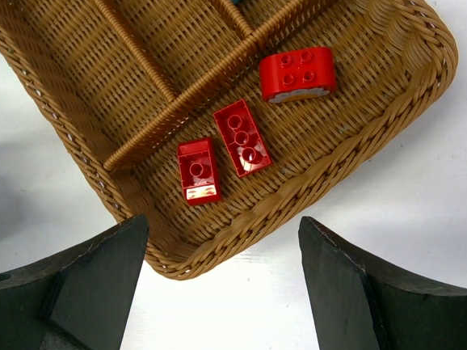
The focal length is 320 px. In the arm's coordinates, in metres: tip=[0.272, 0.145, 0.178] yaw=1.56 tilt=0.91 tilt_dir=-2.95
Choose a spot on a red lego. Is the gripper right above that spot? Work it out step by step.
Red lego: pixel (297, 74)
Spot straight below the gripper: (263, 207)
Offset right in the image ≈ 0.027 m
Offset up in the image ≈ 0.107 m
Image right, in the arm's axes = (cos(yaw), sin(yaw)) = (cos(1.56), sin(1.56)) = (0.011, 1.000)
Image up, in the arm's axes = (-sin(yaw), cos(yaw)) = (-1.000, 0.011)
Move = offset right × image right + offset up × image up = 0.027 × (0.011, 1.000) + 0.107 × (-1.000, 0.011) = (-0.107, 0.028) m
Target = tip + move = (0.272, 0.145) + (-0.107, 0.028) = (0.165, 0.173) m
Distance to move = √((-0.107)² + 0.028²) = 0.111 m
Lined up (within 0.02 m)? 0.111 ≥ 0.02, so no
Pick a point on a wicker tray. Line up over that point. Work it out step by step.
Wicker tray: pixel (128, 72)
Spot straight below the gripper: (263, 207)
Offset right in the image ≈ -0.147 m
Offset up in the image ≈ 0.135 m
Image right, in the arm's axes = (cos(yaw), sin(yaw)) = (cos(1.56), sin(1.56)) = (0.011, 1.000)
Image up, in the arm's axes = (-sin(yaw), cos(yaw)) = (-1.000, 0.011)
Move = offset right × image right + offset up × image up = -0.147 × (0.011, 1.000) + 0.135 × (-1.000, 0.011) = (-0.137, -0.146) m
Target = tip + move = (0.272, 0.145) + (-0.137, -0.146) = (0.135, -0.001) m
Distance to move = √((-0.137)² + (-0.146)²) = 0.200 m
Already lined up (within 0.02 m)? 0.200 ≥ 0.02, so no
